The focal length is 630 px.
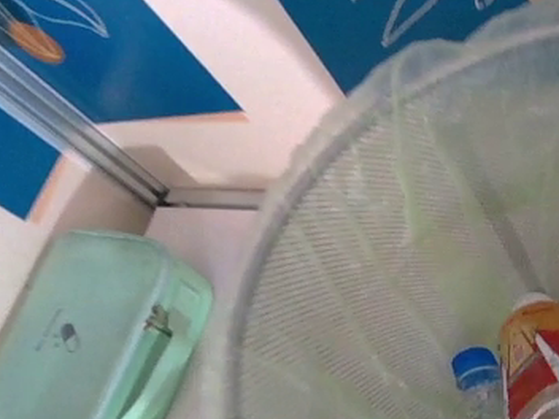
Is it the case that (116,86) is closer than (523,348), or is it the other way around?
(523,348)

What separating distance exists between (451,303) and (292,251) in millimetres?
147

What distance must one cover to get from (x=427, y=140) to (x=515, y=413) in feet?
0.514

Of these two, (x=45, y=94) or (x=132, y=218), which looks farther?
(x=132, y=218)

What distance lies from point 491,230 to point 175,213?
1.699 feet

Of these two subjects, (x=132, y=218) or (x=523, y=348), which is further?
(x=132, y=218)

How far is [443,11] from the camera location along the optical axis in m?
0.424

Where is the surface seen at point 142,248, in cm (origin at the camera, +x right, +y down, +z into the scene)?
(-14.6, 4.2, 66.6)

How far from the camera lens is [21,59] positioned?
702 mm

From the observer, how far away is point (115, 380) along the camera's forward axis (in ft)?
1.929

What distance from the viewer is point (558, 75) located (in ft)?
0.897

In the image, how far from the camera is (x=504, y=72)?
0.280 m

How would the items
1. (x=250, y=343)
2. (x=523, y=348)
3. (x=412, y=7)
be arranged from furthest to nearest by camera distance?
1. (x=412, y=7)
2. (x=523, y=348)
3. (x=250, y=343)

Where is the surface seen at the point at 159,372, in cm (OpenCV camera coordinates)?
(-12.1, 16.5, 61.9)

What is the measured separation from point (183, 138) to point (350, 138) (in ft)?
1.514

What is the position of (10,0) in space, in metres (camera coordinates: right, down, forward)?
(-0.254, -0.196, 0.605)

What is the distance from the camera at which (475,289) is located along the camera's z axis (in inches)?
15.82

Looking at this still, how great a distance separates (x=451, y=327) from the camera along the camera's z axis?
16.10 inches

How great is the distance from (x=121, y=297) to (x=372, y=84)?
431 mm

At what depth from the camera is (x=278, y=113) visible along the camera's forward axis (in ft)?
2.005

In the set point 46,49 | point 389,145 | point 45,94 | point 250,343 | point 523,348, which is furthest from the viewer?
point 45,94

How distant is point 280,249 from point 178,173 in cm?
55.6

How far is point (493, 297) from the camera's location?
1.358ft
